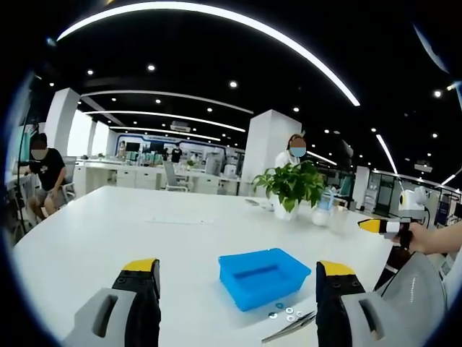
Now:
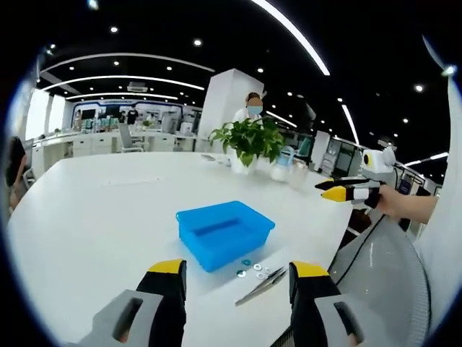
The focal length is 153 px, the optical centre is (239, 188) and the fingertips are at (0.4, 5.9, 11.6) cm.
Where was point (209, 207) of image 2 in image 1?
[250, 253]
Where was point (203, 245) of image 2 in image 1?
[241, 287]
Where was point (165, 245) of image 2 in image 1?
[205, 285]
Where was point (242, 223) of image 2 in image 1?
[280, 269]
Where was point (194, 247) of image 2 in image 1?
[233, 289]
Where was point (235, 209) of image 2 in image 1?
[275, 256]
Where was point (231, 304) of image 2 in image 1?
[258, 341]
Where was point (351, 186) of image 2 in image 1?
[384, 219]
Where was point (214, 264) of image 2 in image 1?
[249, 305]
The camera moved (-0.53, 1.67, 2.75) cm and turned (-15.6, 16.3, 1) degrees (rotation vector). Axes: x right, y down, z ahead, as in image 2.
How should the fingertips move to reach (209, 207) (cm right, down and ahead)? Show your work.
Match in image 1: (250, 253)
Lens distortion: small
With the camera's turn undone = (250, 253) rotated by (15.6, -16.3, -1) degrees = (207, 209)
Disparity in x = 207 - 209 = -2 px, too small to triangulate
Depth by eye ~ 32.6 cm
Right of the camera = (x - centre x) * depth / focal length = (209 - 239) * 32.6 / 153 = -6.4 cm
Down from the camera = (y - centre y) * depth / focal length = (207 - 188) * 32.6 / 153 = 4.0 cm
From the fingertips = (right, down, depth) - fingertips = (-6.4, 4.0, 32.6) - (0.4, 5.9, 11.6) = (-6.8, -1.9, 21.0) cm
If I closed now, would that point be between the fingertips? no
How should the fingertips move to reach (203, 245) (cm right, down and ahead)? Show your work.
Match in image 1: (241, 287)
Lens distortion: too large to triangulate
Depth by eye ~ 21.2 cm
Right of the camera ~ -5.4 cm
Down from the camera ~ 8.4 cm
From the fingertips = (right, down, depth) - fingertips = (-5.4, 8.4, 21.2) - (0.4, 5.9, 11.6) = (-5.8, 2.5, 9.6) cm
If I closed now, would that point be between the fingertips? no
